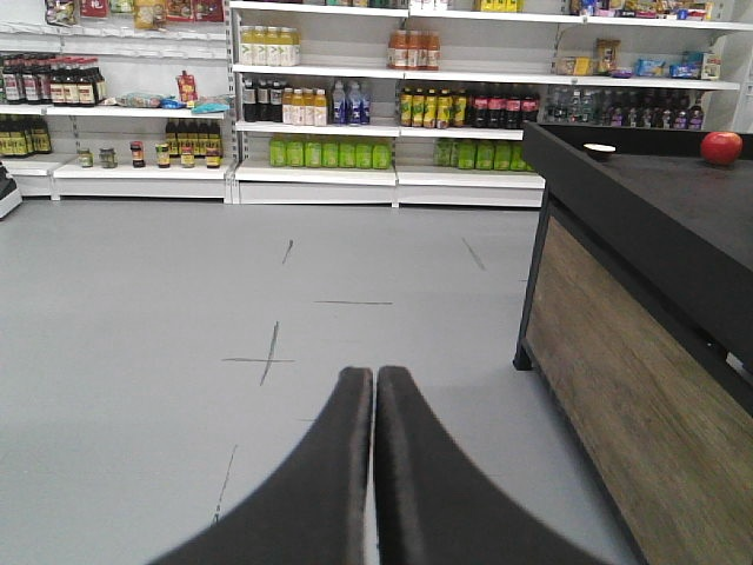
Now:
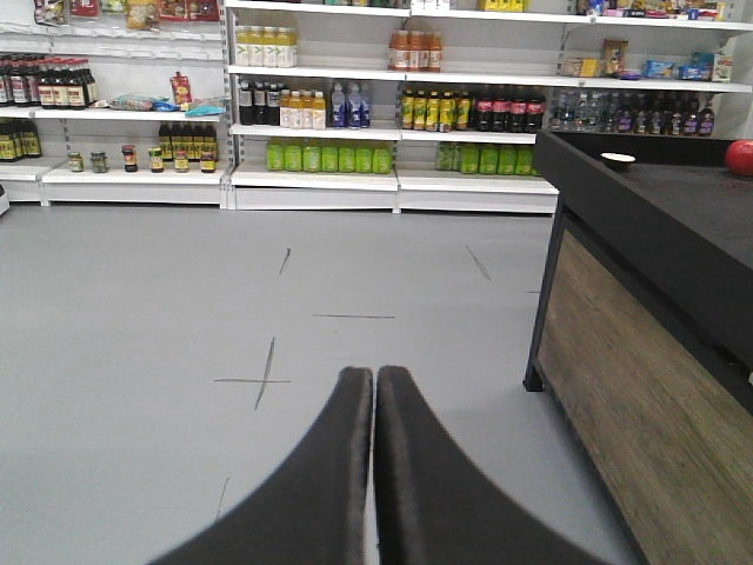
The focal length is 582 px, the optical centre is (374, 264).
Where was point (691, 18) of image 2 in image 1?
[680, 18]
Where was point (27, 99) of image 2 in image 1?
[39, 97]
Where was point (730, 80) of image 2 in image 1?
[718, 78]
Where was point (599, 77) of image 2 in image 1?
[592, 75]
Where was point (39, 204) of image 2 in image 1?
[49, 198]
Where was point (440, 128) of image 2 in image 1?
[438, 125]
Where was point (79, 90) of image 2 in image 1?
[89, 88]
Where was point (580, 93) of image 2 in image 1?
[573, 91]
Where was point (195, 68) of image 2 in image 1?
[201, 67]
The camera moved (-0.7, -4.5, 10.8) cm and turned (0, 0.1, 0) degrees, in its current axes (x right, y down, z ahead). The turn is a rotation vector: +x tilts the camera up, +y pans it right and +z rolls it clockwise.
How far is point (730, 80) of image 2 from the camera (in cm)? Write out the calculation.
In image 1: (718, 78)
Lens distortion: small
Corrected for the turn = (718, 78) rotated by (0, -0.1, 0) degrees = (717, 78)
Disparity in x = 717 - 730 = -13 px
Pixels from centre = 717 - 374 = 343 px
Depth = (focal length * move right - pixels from centre * move ahead) / disparity = (582 * (-0.7) - 343 * 10.8) / (-13) = (-407.4 - 3704.4) / (-13) = -4111.8 / (-13) = 316.3 cm
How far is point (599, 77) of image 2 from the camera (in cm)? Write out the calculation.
In image 1: (592, 75)
Lens distortion: small
Corrected for the turn = (592, 75) rotated by (0, -0.1, 0) degrees = (591, 75)
Disparity in x = 591 - 599 = -8 px, too small to triangulate
Depth by eye ≈ 317.5 cm
